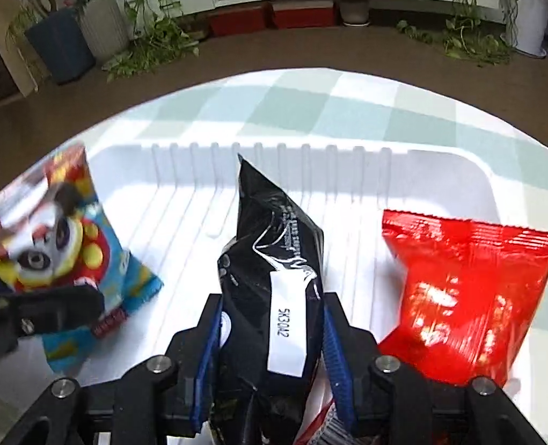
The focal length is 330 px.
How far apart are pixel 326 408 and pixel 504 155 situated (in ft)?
0.695

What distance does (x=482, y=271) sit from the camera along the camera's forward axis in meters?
0.102

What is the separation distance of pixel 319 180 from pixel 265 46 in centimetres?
155.1

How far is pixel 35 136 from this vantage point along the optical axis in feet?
4.810

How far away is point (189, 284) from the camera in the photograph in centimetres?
18.0

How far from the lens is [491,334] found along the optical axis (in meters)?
0.086

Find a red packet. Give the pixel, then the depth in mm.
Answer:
[464,292], 99 mm

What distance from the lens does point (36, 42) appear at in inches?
60.22

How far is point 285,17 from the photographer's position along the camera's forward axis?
1.553 m

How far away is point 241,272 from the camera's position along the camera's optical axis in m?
0.124

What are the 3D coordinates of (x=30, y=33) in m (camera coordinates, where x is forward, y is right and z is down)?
(1.473, -1.638, -1.261)

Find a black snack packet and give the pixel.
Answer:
(270, 276)

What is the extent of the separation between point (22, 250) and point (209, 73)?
58.39 inches

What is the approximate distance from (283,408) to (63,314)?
0.306 feet

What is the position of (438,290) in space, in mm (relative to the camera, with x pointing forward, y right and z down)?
(103, 57, 24)

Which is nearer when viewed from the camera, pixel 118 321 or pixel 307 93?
pixel 118 321

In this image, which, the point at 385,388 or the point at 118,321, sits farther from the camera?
the point at 118,321

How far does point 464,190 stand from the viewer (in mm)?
167

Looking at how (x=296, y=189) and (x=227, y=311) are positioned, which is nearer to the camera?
(x=227, y=311)
